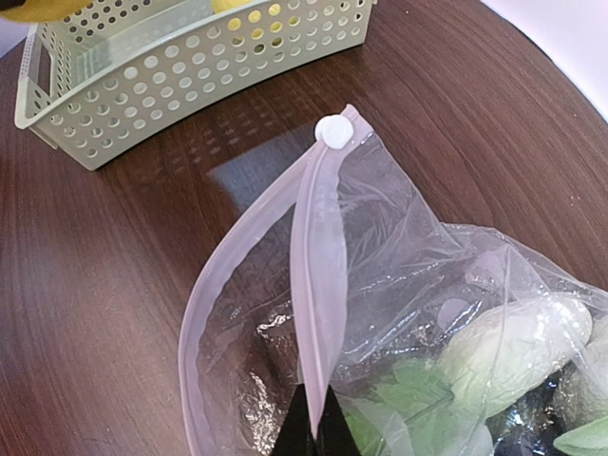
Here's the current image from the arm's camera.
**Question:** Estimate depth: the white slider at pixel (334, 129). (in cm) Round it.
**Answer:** About 14 cm

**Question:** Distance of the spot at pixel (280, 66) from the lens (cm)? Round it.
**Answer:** About 24 cm

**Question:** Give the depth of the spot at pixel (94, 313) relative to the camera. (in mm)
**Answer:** About 186 mm

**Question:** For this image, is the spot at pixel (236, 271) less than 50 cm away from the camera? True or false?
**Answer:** True

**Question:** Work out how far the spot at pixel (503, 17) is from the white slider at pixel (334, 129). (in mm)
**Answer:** About 363 mm

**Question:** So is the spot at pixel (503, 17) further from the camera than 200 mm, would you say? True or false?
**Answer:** True

